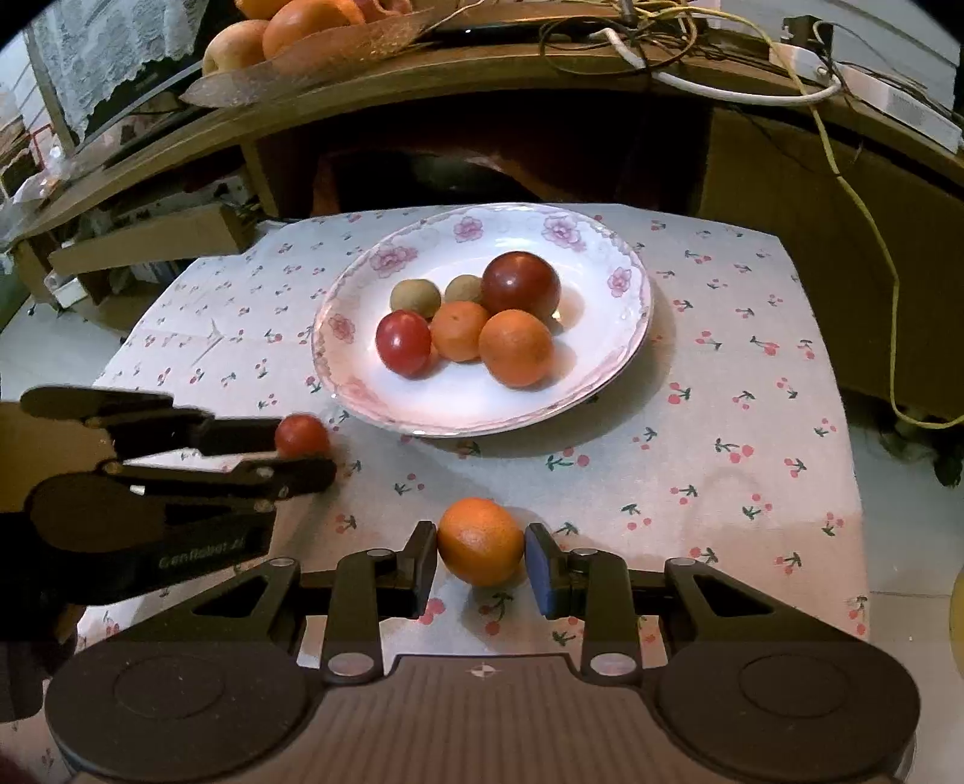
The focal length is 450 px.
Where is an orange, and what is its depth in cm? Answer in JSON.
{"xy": [481, 541], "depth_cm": 13.1}
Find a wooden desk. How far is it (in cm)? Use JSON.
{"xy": [482, 76], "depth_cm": 24.0}
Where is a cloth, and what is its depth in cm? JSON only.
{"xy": [723, 422], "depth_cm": 19.4}
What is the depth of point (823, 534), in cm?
15.1
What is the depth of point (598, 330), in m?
0.22
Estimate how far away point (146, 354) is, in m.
0.31
